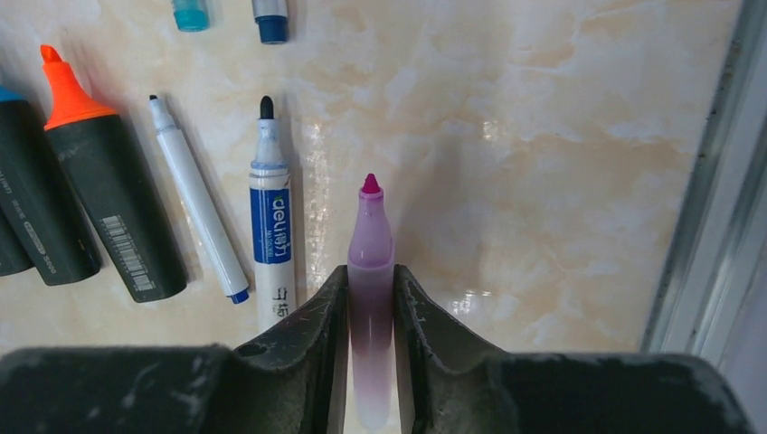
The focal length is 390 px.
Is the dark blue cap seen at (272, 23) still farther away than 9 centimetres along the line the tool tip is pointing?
No
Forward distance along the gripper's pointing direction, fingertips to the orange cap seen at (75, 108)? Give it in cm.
3.9 centimetres more.
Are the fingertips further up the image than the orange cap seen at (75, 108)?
No.
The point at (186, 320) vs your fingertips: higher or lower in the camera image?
The point at (186, 320) is lower in the camera image.
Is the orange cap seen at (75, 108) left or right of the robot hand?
Left for the orange cap seen at (75, 108).
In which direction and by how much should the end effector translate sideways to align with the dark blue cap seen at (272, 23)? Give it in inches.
Looks like 1.3 inches to the left.
